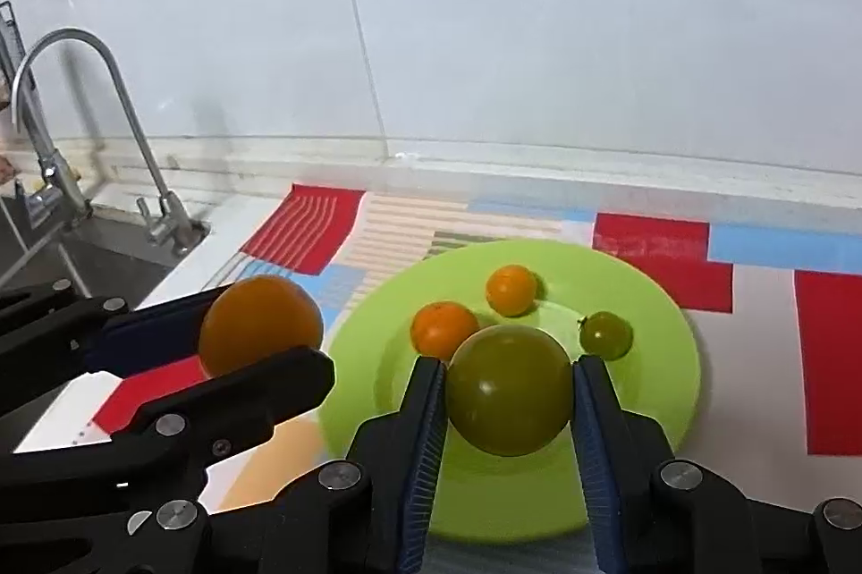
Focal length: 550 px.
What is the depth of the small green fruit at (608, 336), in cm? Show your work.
True size ≈ 3.3 cm
Endpoints: (579, 326), (632, 345)
Apparent size = √((632 − 579)² + (345 − 326)²) = 56 px
Distance = focal length × true size / apparent size = 550 × 3.3 / 56 = 32.4 cm
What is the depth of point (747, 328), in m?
0.327
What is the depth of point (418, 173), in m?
0.458
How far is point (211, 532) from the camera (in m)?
0.063
